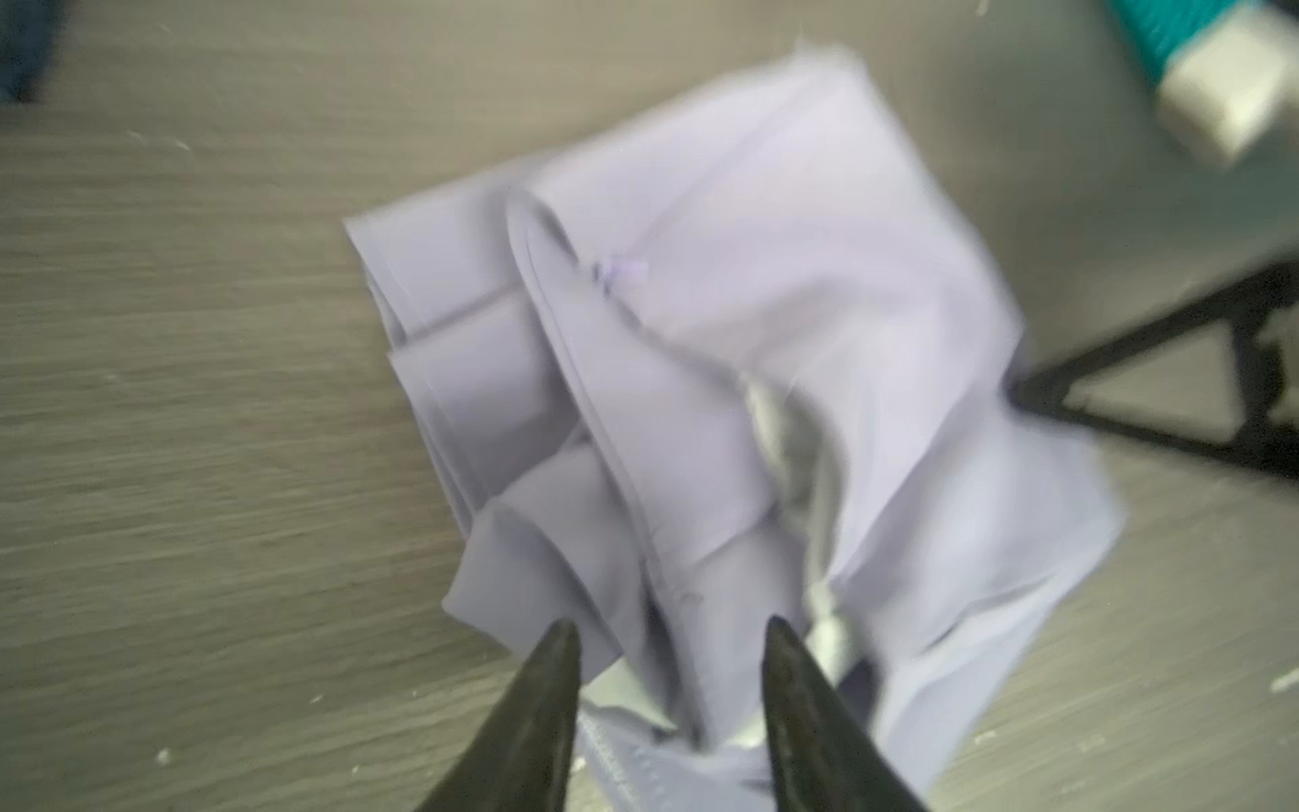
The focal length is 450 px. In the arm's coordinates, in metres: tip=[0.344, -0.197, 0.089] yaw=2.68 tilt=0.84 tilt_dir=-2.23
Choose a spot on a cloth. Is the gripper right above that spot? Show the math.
Cloth: at (701, 319)
Spot straight below the gripper: (635, 629)
Error right in the image ≈ 0.022 m
Error up in the image ≈ 0.093 m
Image right, in the arm's axes = (cos(yaw), sin(yaw)) = (cos(2.68), sin(2.68)) = (-0.895, 0.445)
Image up, in the arm's axes = (-sin(yaw), cos(yaw)) = (-0.445, -0.895)
Move = error right * image right + error up * image up = 0.022 * (-0.895, 0.445) + 0.093 * (-0.445, -0.895) = (-0.061, -0.073) m
Goal = tip + move = (0.344, -0.197) + (-0.061, -0.073) = (0.283, -0.270) m
Distance to move = sqrt((-0.061)^2 + (-0.073)^2) = 0.095 m
Lined up (within 0.02 m)? 0.095 >= 0.02, so no
